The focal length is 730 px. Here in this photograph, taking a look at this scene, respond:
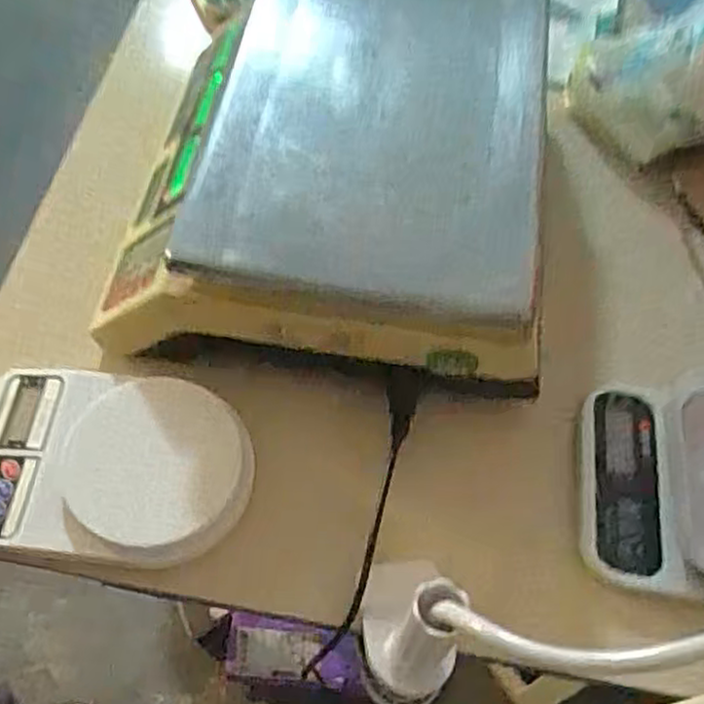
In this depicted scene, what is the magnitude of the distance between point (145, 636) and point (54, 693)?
0.166 meters

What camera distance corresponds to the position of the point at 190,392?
48.1cm

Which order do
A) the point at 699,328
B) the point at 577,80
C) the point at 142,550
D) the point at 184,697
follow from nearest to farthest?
the point at 142,550 → the point at 699,328 → the point at 577,80 → the point at 184,697

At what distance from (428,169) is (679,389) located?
233 mm

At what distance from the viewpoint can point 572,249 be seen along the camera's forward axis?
0.673 meters

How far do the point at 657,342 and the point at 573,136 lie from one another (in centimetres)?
20.6

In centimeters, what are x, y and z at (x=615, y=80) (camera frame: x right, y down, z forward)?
(23.5, -24.3, 69.2)

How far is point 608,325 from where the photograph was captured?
2.096 ft

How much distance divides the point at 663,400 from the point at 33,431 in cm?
43.7

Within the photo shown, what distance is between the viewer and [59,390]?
1.652ft

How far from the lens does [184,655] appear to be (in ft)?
3.660

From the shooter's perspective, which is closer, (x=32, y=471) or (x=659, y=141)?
(x=32, y=471)

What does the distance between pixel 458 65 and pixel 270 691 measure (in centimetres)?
91.9

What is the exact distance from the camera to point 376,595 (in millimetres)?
464

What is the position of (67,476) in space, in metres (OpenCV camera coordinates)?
(-0.188, 0.082, 0.464)

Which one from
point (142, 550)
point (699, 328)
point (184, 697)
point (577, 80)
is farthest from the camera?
point (184, 697)

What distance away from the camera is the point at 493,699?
1.047 m

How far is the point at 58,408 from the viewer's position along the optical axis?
0.496 m

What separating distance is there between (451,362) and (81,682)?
0.942 m

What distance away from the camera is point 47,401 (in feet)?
1.648

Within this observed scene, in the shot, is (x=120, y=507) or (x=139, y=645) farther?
(x=139, y=645)

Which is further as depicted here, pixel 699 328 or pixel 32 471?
pixel 699 328

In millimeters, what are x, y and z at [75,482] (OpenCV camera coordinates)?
(-181, 86, 461)
